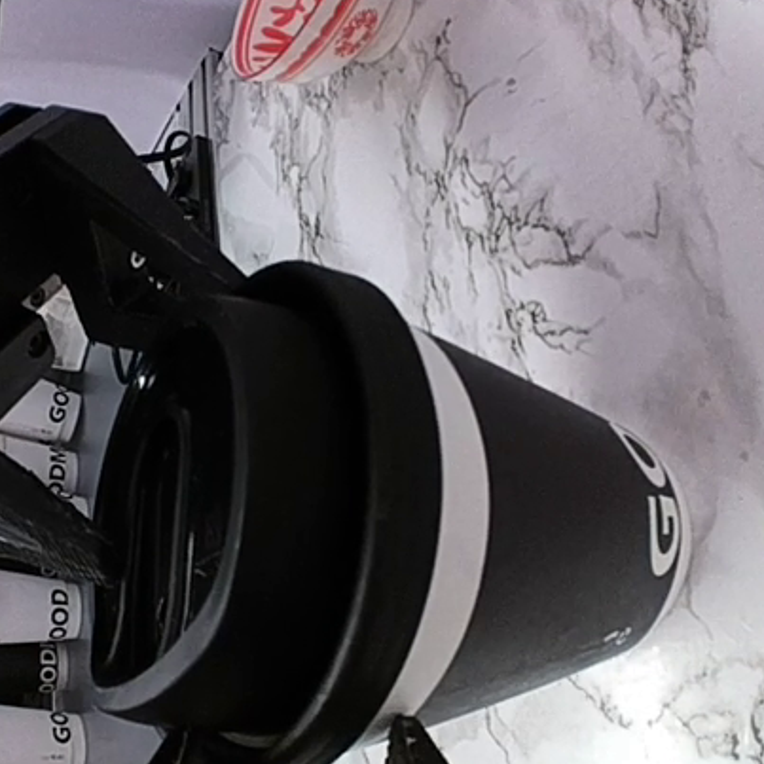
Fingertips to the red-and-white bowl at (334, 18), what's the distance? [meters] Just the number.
0.266
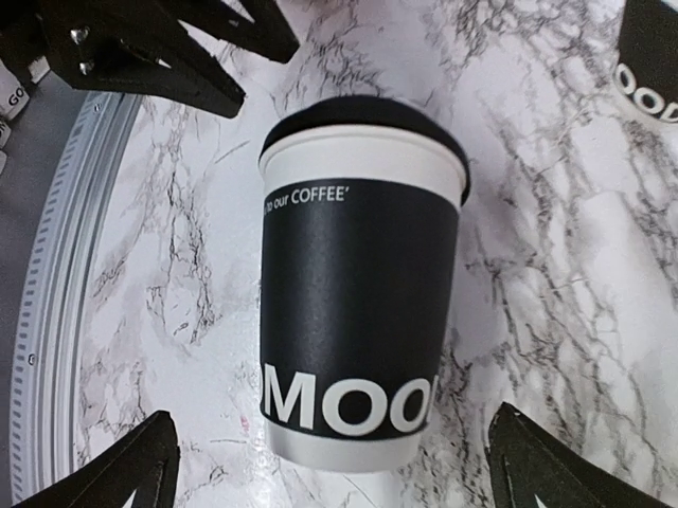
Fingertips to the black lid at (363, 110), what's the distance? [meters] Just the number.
0.100
